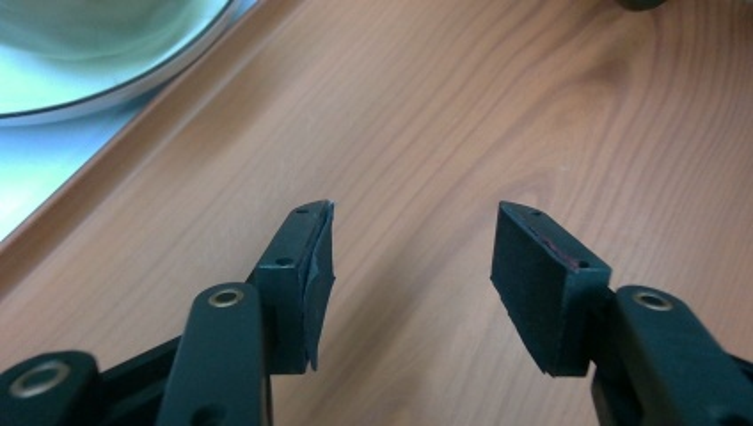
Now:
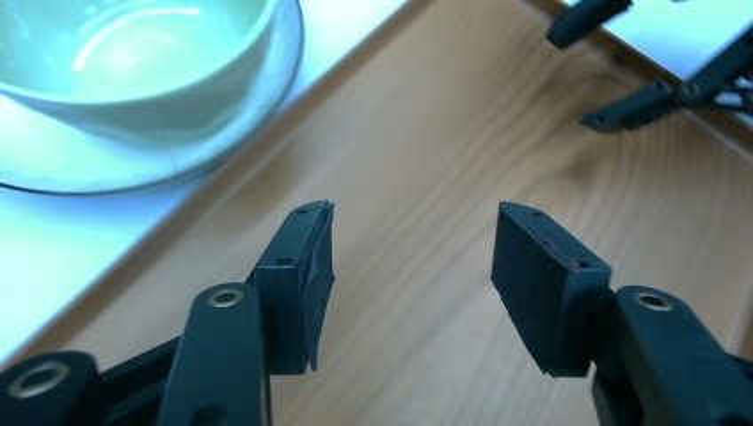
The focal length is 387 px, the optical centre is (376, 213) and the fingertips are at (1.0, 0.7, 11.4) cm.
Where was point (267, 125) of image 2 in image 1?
[223, 34]
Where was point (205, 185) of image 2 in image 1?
[150, 108]
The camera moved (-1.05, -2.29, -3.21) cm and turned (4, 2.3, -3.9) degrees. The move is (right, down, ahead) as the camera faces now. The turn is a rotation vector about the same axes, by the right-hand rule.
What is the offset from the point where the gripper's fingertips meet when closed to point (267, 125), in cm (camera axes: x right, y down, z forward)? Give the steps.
In image 1: (223, 34)
Lens distortion: small
Without the rotation = (223, 34) rotated by (-4, -2.3, 3.9) degrees = (221, 53)
Disparity in y = 53 - 125 = -72 px
Pixels from centre = 53 - 213 = -160 px
Depth = (focal length × move down - pixels from centre × move ahead) / disparity = (387 × (-2.29) - (-160) × (-3.21)) / (-72) = (-886.23 - 513.6) / (-72) = -1399.83 / (-72) = 19.4 cm
Right of the camera = (x - centre x) × depth / focal length = (267 - 376) × 19.4 / 387 = -5.5 cm
Down from the camera = (y - centre y) × depth / focal length = (125 - 213) × 19.4 / 387 = -4.4 cm
From the fingertips = (right, down, depth) - fingertips = (-5.5, -4.4, 19.4) - (1.0, 0.7, 11.4) = (-6.5, -5.1, 8.0) cm
Between the fingers? no
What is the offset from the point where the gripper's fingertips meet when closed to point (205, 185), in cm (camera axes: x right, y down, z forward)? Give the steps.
In image 1: (150, 108)
Lens distortion: small
Without the rotation = (150, 108) rotated by (-4, -2.3, 3.9) degrees = (140, 119)
Disparity in y = 119 - 185 = -66 px
Pixels from centre = 119 - 213 = -94 px
Depth = (focal length × move down - pixels from centre × move ahead) / disparity = (387 × (-2.29) - (-94) × (-3.21)) / (-66) = (-886.23 - 301.74) / (-66) = -1187.97 / (-66) = 18.0 cm
Right of the camera = (x - centre x) × depth / focal length = (205 - 376) × 18.0 / 387 = -8.0 cm
Down from the camera = (y - centre y) × depth / focal length = (185 - 213) × 18.0 / 387 = -1.3 cm
From the fingertips = (right, down, depth) - fingertips = (-8.0, -1.3, 18.0) - (1.0, 0.7, 11.4) = (-9.0, -2.0, 6.6) cm
Between the fingers? no
